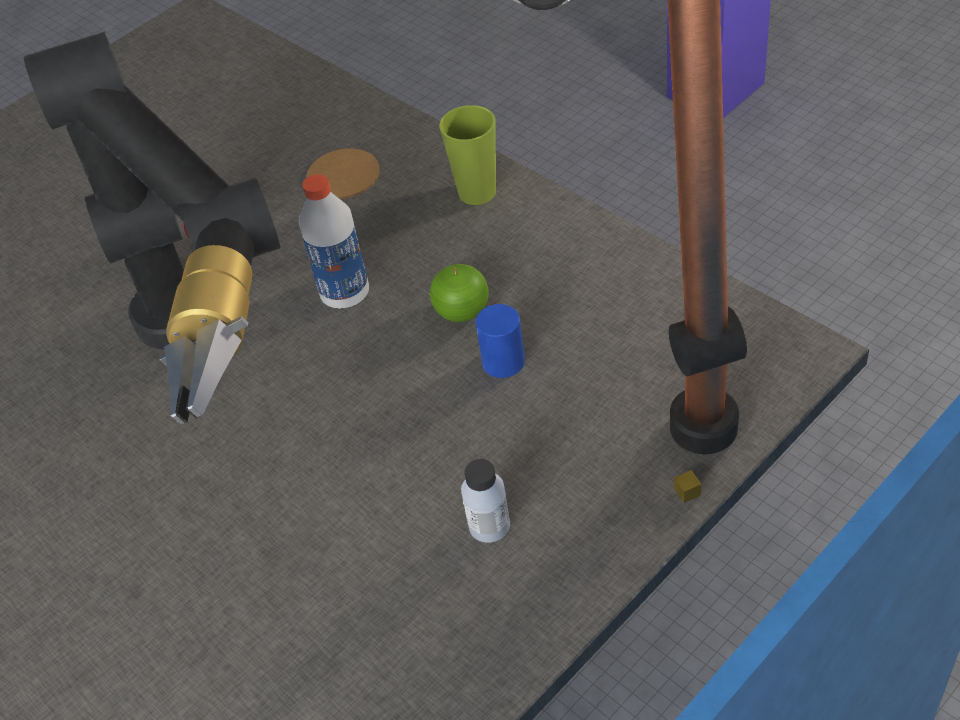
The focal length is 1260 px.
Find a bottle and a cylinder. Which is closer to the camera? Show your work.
Bottle: pixel (485, 502), depth ≈ 125.2 cm
Cylinder: pixel (500, 340), depth ≈ 139.8 cm
Compare the depths: 125.2 < 139.8
Answer: bottle
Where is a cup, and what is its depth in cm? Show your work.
Pixel: (471, 151)
Edge pixels: (467, 105), (467, 203)
Apparent size = 203 - 105 = 98 px
Real size ≈ 12.5 cm
Depth = focal length * real size / apparent size = 1260 * 12.5 / 98 = 160.7 cm
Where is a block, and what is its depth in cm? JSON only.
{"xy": [687, 486], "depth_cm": 129.8}
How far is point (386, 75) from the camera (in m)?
3.04
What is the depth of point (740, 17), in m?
2.64
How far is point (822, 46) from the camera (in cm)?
293.4
